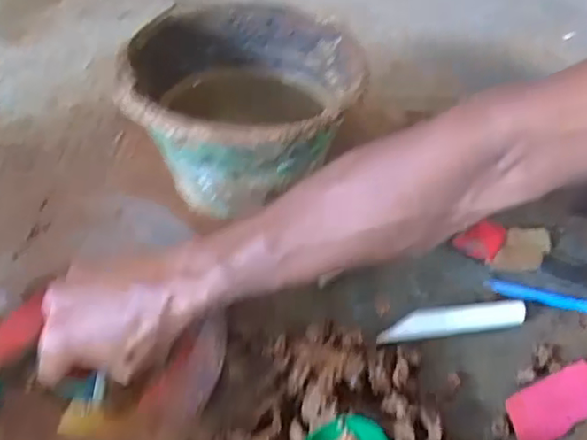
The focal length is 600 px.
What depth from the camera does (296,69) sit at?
28.83 inches

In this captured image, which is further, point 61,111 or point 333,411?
point 61,111

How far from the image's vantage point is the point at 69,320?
0.430 meters

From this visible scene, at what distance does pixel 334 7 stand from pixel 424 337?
2.644 feet

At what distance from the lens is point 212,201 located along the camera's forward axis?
673 millimetres

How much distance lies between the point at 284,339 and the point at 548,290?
277 millimetres

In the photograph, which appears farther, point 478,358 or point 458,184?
point 478,358

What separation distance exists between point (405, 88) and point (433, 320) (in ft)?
1.387

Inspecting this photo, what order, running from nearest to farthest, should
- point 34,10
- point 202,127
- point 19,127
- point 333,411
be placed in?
point 333,411, point 202,127, point 19,127, point 34,10

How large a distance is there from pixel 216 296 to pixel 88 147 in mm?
479

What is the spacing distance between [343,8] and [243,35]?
1.681 feet

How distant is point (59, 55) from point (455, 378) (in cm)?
83.9

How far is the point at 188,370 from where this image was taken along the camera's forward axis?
48.6 centimetres

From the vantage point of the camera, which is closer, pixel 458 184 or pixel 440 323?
pixel 458 184

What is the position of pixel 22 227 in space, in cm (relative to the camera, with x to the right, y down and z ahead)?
(-24.6, 0.5, 59.5)

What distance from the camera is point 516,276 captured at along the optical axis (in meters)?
0.627

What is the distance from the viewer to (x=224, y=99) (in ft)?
2.392

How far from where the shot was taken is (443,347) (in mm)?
575

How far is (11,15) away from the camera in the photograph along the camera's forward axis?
100.5cm

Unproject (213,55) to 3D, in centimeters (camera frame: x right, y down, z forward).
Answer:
(-9.2, -19.7, 72.3)

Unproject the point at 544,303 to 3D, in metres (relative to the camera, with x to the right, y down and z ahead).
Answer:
(0.261, 0.086, 0.603)

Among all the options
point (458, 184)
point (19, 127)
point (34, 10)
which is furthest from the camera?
point (34, 10)

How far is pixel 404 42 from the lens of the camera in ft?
3.092
